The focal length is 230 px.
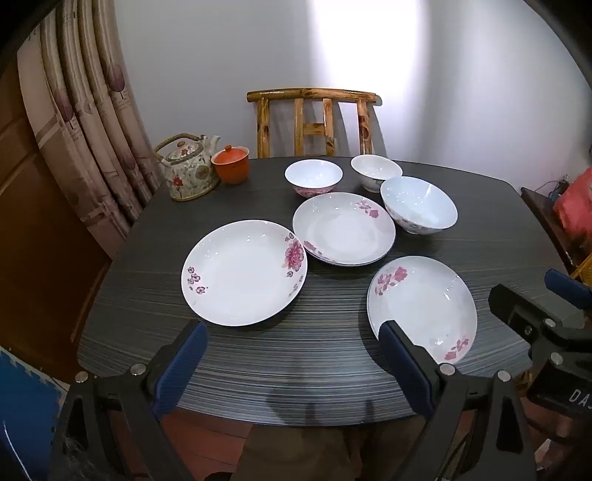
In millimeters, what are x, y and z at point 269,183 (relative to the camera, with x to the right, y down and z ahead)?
(-59, -132, 507)

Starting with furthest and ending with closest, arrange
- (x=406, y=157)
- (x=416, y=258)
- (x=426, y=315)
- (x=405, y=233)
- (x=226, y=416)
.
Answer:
(x=406, y=157) > (x=405, y=233) > (x=416, y=258) > (x=426, y=315) > (x=226, y=416)

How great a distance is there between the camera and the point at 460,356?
200mm

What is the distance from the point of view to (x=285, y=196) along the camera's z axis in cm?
46.7

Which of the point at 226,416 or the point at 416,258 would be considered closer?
the point at 226,416

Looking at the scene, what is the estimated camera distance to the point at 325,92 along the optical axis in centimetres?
59.6

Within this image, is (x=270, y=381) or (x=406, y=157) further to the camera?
(x=406, y=157)

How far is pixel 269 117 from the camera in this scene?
64.6 centimetres

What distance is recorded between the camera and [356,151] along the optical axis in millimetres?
777

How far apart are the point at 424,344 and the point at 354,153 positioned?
712 mm

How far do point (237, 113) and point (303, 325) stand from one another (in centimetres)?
73.0

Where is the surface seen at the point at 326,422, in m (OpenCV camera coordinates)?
(0.036, 0.200, 0.191)

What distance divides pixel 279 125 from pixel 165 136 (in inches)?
18.74

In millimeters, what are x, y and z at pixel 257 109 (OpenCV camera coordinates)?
(-118, -419, 633)

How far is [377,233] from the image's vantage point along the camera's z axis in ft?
1.216

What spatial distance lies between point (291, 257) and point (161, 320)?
221 millimetres

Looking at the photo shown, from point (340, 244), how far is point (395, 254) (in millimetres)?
96

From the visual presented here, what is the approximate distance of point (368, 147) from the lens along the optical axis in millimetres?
641

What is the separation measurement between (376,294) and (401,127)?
0.669m

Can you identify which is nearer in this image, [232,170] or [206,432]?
[232,170]

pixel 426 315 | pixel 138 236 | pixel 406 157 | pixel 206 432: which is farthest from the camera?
pixel 406 157

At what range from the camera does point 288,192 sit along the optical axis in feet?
1.566

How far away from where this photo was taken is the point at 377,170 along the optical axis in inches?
18.58
